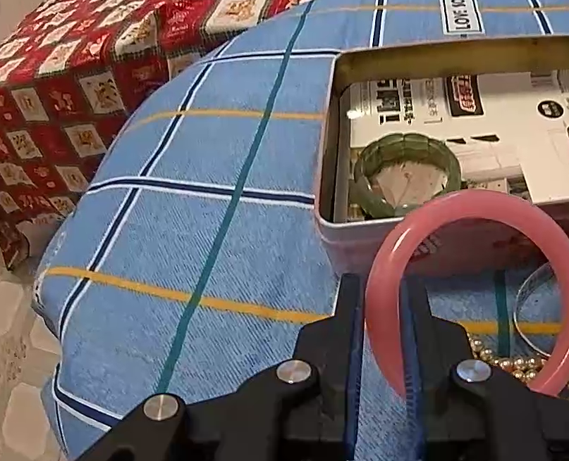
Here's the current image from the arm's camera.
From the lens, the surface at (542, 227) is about 12.2 cm away.
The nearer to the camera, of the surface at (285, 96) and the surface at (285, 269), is the surface at (285, 269).
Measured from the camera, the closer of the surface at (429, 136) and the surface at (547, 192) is the surface at (547, 192).
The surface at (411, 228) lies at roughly 12.7 cm from the camera.
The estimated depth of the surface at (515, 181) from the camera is 22.0 cm.
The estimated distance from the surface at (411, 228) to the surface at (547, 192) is 13.5 cm.
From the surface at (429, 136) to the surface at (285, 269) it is 12.6 cm.
